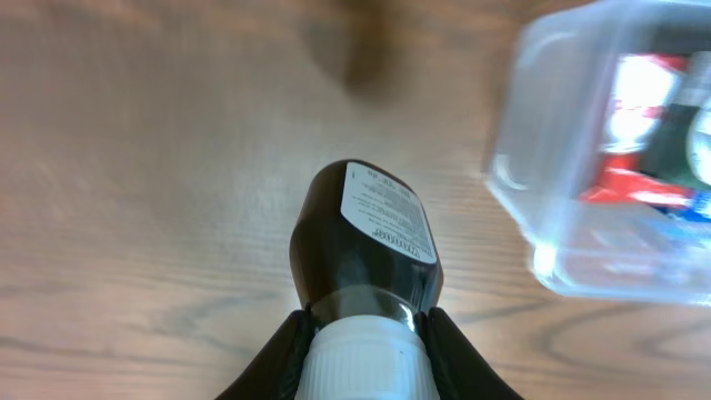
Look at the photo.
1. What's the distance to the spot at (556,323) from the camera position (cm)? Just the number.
30.0
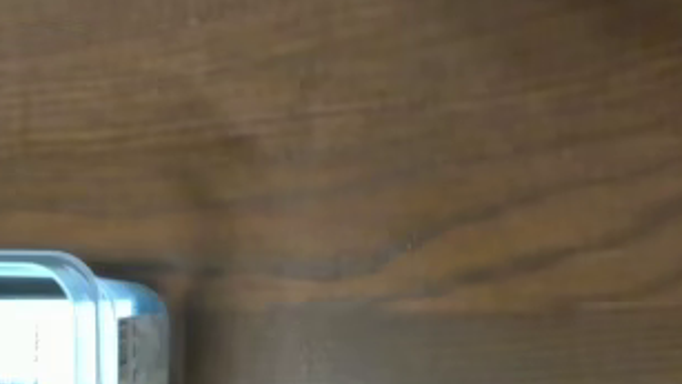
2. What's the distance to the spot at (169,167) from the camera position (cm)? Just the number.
32.5
